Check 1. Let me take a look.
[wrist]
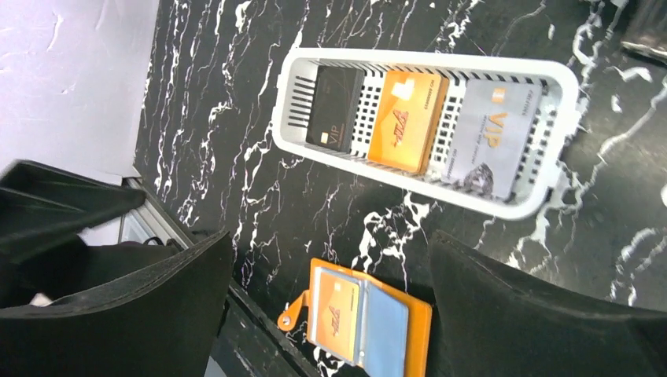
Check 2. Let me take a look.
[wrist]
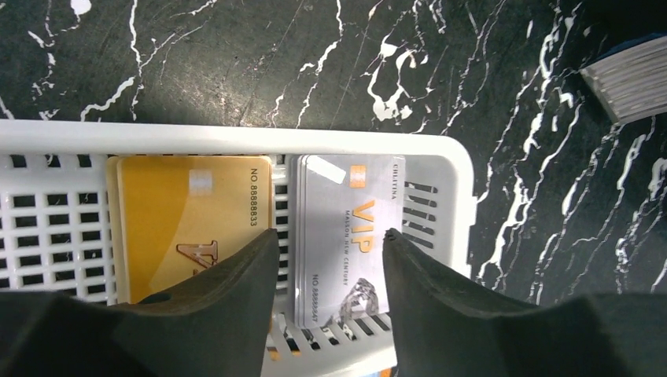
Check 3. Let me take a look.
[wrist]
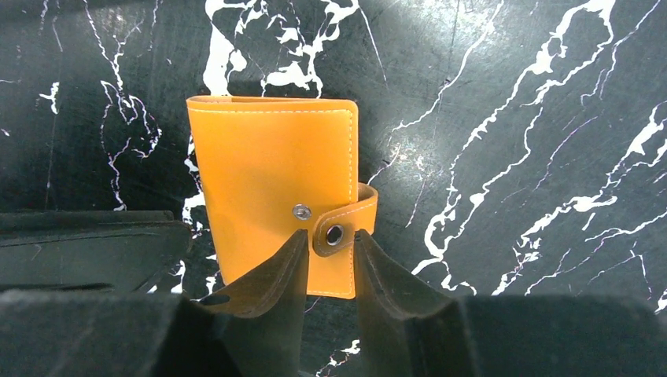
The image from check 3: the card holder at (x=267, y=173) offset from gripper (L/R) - Left by 0.03 metres
